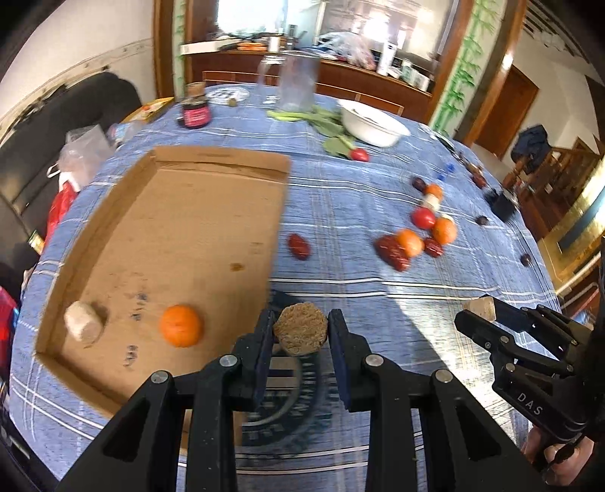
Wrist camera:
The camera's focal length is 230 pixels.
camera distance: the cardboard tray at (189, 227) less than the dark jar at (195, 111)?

Yes

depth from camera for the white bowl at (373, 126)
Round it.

0.35 m, roughly.

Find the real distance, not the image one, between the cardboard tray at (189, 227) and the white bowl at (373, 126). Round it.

I'd say 0.34 m.

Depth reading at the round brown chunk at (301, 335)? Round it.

It's about 0.11 m away.

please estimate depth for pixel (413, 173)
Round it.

Close to 0.37 m.

